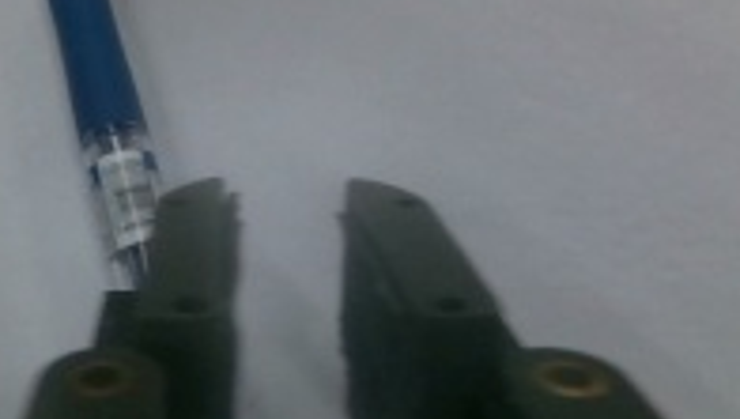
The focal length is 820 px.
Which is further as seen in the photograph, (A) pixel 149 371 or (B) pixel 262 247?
(B) pixel 262 247

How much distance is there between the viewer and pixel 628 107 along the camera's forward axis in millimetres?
153

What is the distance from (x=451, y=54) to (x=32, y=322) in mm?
87

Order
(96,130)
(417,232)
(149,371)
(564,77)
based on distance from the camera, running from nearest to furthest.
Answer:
(149,371) → (417,232) → (96,130) → (564,77)

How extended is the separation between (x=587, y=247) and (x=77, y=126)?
87mm

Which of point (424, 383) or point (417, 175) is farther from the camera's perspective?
point (417, 175)

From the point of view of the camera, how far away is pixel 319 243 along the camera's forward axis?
13.7 cm

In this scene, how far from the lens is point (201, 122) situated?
0.143 meters

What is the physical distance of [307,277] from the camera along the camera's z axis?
135 millimetres

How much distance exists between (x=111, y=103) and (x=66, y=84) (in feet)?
0.052

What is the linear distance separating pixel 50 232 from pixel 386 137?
0.197 ft

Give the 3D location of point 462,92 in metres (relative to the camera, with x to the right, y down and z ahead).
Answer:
(0.016, -0.021, 0.151)

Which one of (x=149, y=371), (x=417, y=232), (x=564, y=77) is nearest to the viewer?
(x=149, y=371)

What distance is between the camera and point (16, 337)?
0.410 feet

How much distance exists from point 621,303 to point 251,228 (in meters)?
0.060

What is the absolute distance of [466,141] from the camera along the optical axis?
0.147 meters

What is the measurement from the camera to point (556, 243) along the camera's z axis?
14.2cm

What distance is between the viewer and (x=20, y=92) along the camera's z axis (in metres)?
0.141

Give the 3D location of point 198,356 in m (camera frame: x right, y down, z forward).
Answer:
(-0.015, 0.013, 0.072)

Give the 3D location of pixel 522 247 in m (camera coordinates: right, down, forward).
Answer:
(0.024, 0.006, 0.141)

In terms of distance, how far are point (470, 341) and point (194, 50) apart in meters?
0.092

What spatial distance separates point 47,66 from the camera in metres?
0.144
